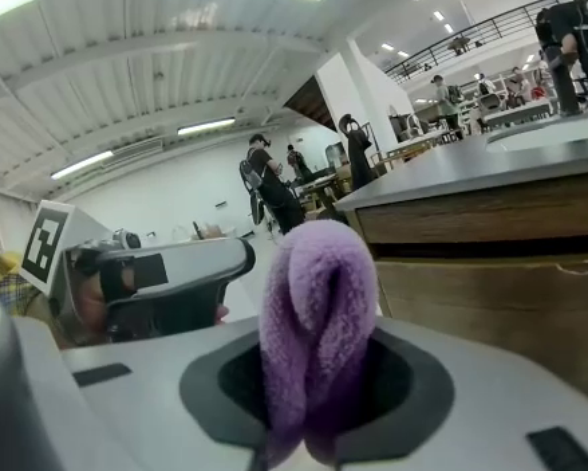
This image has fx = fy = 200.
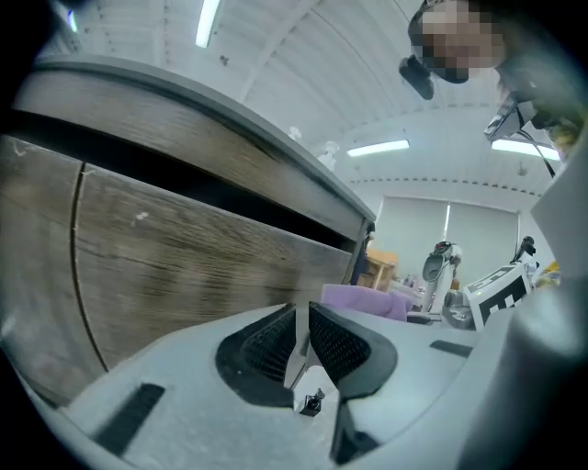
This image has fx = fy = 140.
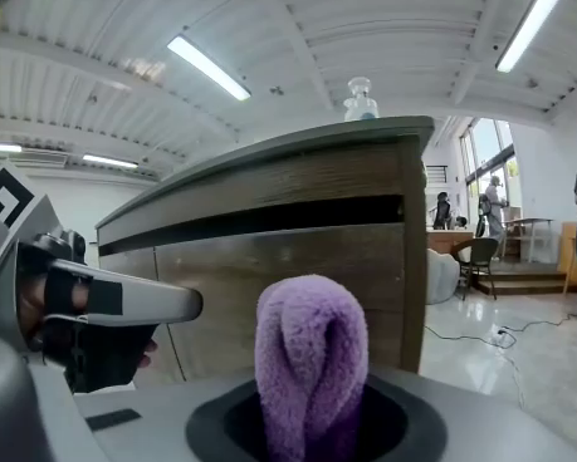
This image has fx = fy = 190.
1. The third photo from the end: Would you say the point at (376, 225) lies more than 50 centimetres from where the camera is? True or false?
False
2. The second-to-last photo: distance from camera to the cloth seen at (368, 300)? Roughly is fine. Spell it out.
Fourteen centimetres
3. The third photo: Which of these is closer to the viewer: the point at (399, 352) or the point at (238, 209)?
The point at (399, 352)
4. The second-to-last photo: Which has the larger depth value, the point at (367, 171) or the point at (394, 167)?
The point at (367, 171)
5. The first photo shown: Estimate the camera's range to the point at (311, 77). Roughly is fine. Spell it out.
Three hundred twenty-six centimetres
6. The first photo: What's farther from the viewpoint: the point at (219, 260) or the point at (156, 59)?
The point at (156, 59)
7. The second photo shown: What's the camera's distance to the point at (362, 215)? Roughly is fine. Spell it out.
Twenty-five centimetres
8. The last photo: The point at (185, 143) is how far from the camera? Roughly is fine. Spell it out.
Three hundred eighty-seven centimetres
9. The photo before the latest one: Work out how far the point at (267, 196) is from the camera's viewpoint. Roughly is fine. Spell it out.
Thirteen centimetres
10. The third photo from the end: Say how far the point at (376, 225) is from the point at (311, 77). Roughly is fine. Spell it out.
Four hundred thirty centimetres
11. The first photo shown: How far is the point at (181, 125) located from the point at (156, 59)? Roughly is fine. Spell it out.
One hundred eighty centimetres
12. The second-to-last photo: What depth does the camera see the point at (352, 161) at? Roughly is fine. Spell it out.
Three hundred twenty-two centimetres
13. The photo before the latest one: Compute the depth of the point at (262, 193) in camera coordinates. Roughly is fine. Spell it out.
Thirteen centimetres
